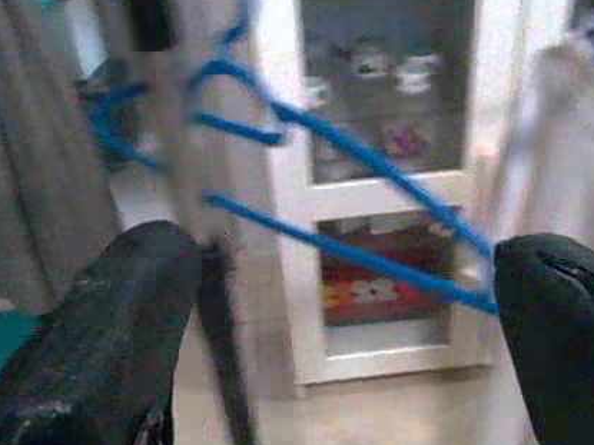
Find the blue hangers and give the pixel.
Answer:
(337, 198)

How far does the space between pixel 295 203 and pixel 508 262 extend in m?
0.781

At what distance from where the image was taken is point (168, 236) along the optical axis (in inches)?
3.66

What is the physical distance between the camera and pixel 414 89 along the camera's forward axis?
84.8 cm

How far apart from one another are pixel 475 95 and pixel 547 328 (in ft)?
2.523

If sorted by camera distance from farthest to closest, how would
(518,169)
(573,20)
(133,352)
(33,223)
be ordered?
(33,223), (573,20), (518,169), (133,352)

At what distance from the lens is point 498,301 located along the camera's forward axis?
99 mm

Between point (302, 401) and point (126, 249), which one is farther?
point (302, 401)

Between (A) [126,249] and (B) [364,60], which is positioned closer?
(A) [126,249]

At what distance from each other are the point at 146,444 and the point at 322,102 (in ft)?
2.693

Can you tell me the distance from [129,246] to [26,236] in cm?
112.3

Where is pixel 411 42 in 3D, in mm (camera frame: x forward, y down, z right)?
(823, -259, 164)

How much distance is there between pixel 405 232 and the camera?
95.6cm

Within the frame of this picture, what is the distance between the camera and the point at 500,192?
478 millimetres

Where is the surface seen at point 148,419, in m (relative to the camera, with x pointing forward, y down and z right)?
(0.074, 0.025, -0.019)

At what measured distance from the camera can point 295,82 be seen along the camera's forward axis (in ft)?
2.559

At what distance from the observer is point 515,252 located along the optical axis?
3.57 inches

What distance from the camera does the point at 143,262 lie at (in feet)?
0.272
